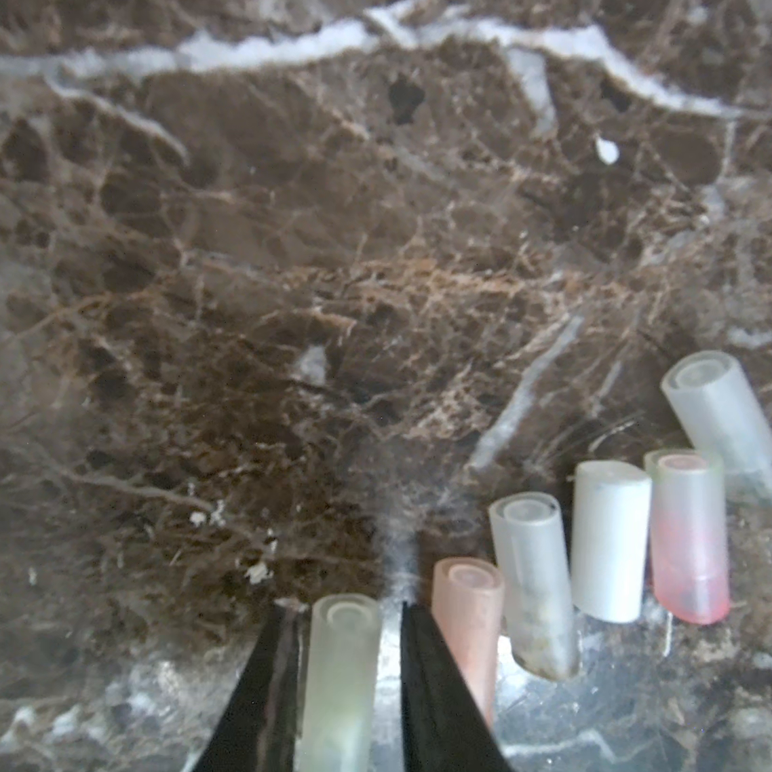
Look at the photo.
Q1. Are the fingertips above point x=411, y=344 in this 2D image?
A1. No.

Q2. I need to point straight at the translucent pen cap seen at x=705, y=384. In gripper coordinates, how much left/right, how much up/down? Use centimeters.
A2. Go 8.2cm right and 3.9cm up.

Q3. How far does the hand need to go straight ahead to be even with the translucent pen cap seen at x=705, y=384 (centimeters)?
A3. About 3.0cm, forward only.

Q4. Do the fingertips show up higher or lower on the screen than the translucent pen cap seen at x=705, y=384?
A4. The fingertips are lower in the picture.

